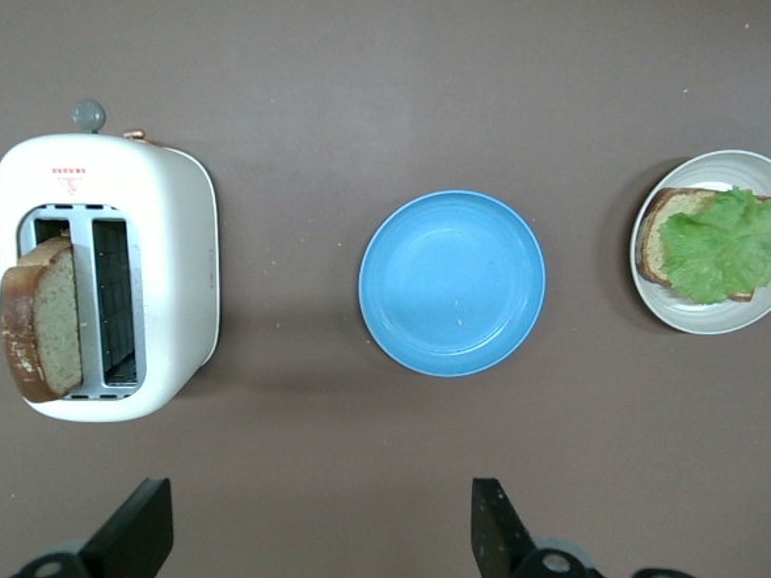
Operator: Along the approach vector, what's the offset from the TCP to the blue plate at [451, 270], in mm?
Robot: Approximately 392 millimetres.
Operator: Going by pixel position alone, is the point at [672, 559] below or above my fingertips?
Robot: In the image, the point at [672, 559] is below the fingertips.
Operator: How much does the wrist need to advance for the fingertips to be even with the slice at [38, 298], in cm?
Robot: Around 16.8 centimetres to go.
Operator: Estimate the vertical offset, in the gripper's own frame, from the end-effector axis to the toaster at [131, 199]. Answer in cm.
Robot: It's 11.4 centimetres up.
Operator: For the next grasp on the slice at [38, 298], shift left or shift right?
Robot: Pretty sure it's left.
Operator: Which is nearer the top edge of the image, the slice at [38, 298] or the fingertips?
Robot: The slice at [38, 298] is nearer the top of the image than the fingertips.
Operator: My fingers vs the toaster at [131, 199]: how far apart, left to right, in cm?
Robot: From here, 15.3 centimetres left.
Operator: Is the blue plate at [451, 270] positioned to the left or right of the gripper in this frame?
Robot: Should be right.
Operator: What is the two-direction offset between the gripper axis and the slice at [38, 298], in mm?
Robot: Go 196 millimetres left and 47 millimetres up.
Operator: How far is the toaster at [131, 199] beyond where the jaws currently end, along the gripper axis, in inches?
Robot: Close to 8.5 inches.
